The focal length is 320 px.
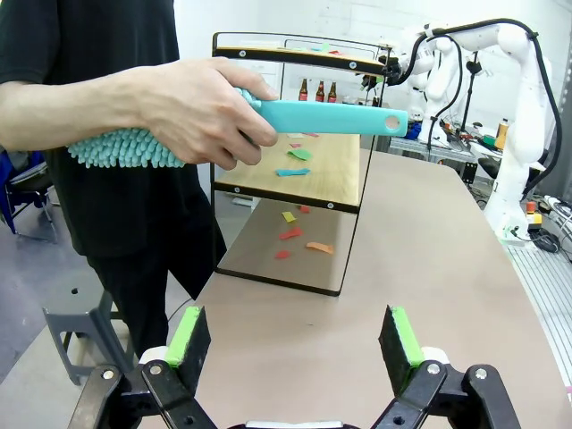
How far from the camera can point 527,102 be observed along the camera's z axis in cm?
73.7

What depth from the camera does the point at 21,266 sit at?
1.532m

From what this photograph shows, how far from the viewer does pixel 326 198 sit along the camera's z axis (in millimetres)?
424

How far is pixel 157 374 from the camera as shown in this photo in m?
0.088

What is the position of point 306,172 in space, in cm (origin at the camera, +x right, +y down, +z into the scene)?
(2.4, -7.1, 48.8)

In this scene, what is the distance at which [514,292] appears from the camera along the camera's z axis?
1.714ft

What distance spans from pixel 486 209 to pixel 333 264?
77.0 cm

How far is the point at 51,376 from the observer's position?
3.413ft

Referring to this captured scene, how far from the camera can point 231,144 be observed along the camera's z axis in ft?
0.903

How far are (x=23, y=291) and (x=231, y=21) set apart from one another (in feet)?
9.207

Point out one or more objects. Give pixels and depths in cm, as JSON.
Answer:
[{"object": "shelf", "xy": [309, 173], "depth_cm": 48.9}]

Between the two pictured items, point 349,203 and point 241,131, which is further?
point 349,203

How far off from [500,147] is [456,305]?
78.44 inches

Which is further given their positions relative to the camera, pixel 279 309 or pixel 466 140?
pixel 466 140

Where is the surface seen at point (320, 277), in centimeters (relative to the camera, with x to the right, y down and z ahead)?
(5.0, 9.5, 53.1)

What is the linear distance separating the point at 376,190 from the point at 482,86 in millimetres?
3178

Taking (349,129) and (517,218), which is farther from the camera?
(517,218)

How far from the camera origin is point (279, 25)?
3123 millimetres
